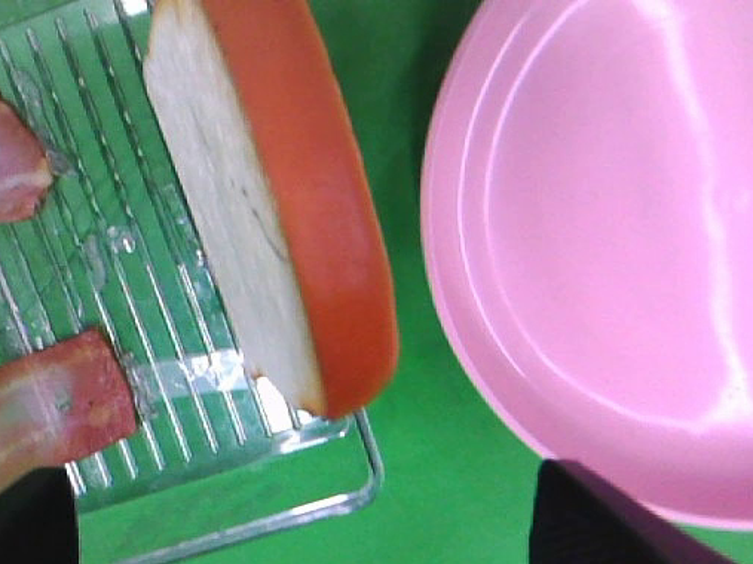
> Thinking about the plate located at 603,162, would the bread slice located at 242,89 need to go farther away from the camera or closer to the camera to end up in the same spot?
Farther
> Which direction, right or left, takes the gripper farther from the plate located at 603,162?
Left
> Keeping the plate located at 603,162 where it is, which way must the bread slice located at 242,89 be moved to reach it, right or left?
Right
